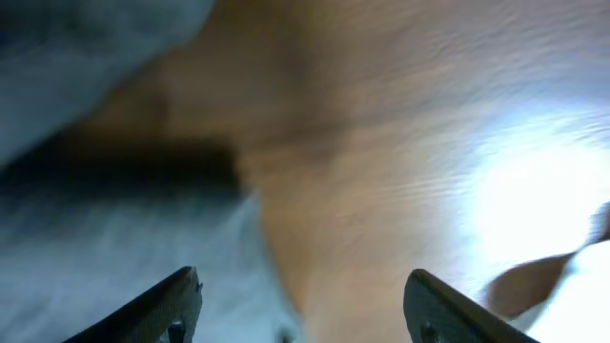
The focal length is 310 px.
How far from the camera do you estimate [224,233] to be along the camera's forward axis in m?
0.163

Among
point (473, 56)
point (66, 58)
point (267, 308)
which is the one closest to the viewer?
point (473, 56)

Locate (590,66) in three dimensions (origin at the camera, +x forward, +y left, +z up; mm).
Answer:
(99, -93, 34)

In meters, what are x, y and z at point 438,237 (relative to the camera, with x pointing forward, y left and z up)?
(0.139, -0.062, -0.030)

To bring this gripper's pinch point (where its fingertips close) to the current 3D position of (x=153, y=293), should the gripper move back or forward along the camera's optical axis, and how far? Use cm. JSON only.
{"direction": "back", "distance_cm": 2.2}

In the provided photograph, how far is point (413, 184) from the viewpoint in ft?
0.425

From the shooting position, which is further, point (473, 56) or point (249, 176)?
point (249, 176)

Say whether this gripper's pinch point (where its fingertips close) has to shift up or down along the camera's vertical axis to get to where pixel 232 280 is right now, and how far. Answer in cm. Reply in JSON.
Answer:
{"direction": "down", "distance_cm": 2.9}

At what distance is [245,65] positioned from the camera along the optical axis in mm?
121

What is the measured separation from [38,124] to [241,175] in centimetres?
10.7

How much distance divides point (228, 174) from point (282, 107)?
0.142 ft

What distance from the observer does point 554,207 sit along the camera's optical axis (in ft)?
0.400

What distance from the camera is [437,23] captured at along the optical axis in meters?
0.102

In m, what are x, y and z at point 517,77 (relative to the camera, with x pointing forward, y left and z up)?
(0.105, -0.073, 0.032)

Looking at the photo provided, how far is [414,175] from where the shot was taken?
0.419 ft

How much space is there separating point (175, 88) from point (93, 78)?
0.040m

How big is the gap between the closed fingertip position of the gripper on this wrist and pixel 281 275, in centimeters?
7.8

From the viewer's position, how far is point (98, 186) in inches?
6.41

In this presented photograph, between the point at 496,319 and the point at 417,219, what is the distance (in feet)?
0.247

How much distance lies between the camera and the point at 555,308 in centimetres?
13.1

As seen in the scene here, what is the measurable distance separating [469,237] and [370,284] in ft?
0.176

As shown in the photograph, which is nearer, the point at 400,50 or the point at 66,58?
the point at 400,50

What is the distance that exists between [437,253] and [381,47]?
0.095 metres

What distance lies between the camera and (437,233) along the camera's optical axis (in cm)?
13.8

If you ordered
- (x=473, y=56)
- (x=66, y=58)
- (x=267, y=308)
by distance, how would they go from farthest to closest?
(x=267, y=308), (x=66, y=58), (x=473, y=56)

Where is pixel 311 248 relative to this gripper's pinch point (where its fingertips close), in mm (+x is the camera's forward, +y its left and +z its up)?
(61, -5, -4)

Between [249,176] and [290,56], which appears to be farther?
[249,176]
